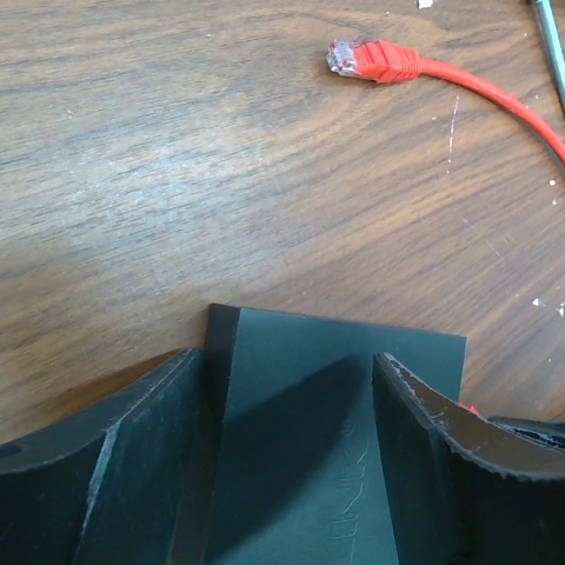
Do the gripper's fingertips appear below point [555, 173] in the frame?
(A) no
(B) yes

B

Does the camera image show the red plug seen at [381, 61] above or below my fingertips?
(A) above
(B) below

A

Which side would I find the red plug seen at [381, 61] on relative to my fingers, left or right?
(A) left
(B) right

B

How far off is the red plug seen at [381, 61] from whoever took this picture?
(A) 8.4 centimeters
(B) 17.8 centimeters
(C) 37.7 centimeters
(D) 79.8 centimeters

B

